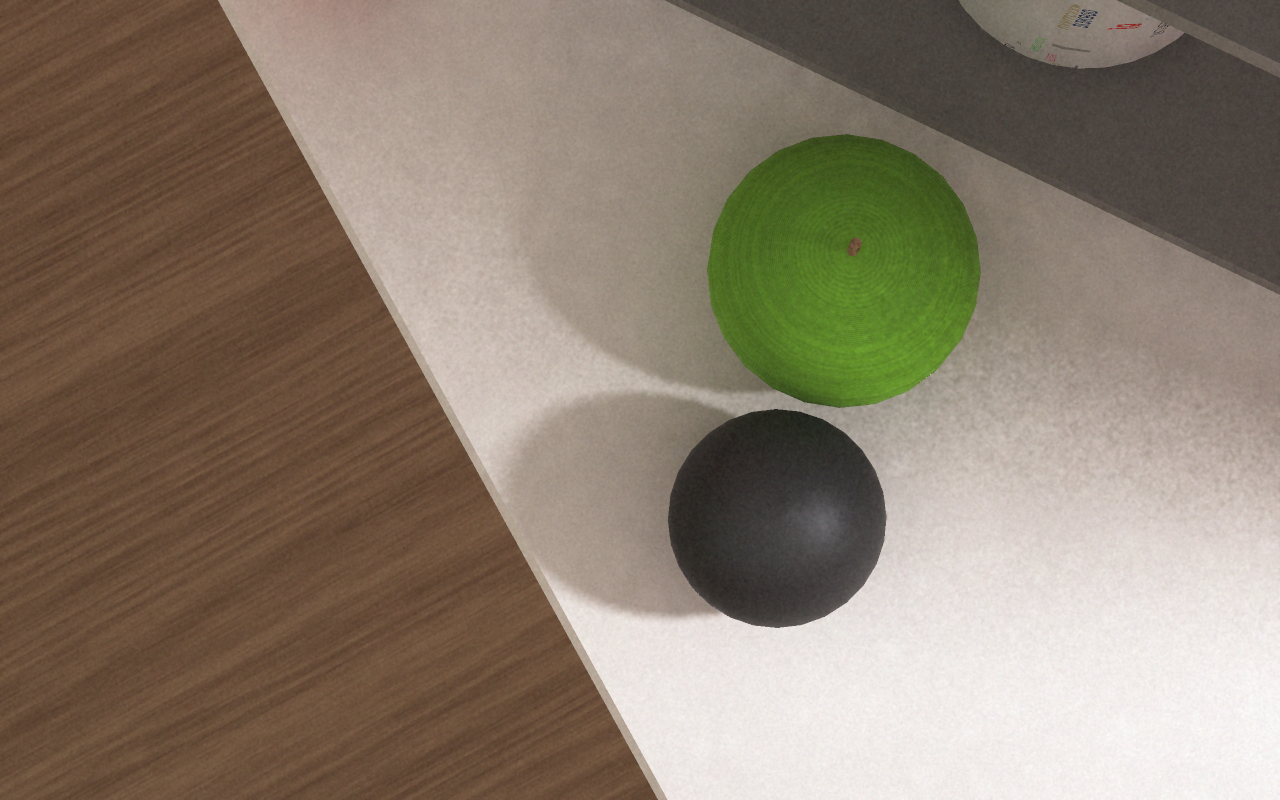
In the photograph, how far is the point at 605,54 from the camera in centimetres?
69.8

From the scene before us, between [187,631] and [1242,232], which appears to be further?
[187,631]

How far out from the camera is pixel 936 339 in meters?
0.645

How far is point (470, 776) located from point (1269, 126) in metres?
0.819

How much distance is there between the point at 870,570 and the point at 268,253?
849 mm

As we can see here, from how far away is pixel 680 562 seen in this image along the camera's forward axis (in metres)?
0.654

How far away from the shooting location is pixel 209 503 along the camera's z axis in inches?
56.93

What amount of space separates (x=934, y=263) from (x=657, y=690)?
0.124 m

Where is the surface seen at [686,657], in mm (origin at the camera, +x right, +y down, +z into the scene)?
(11, 61, 682)

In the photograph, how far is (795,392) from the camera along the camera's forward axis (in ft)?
2.150

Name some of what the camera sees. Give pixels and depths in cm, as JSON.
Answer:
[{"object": "ball", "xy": [777, 518], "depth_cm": 63.5}]

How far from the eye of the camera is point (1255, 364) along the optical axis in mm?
690

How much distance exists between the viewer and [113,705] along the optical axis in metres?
1.435

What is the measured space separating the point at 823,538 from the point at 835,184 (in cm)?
7.8

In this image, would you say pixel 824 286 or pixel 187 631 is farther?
pixel 187 631

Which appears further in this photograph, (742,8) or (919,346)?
(742,8)

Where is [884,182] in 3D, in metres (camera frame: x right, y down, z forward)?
(0.054, -0.048, 0.640)

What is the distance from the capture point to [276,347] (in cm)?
145.5
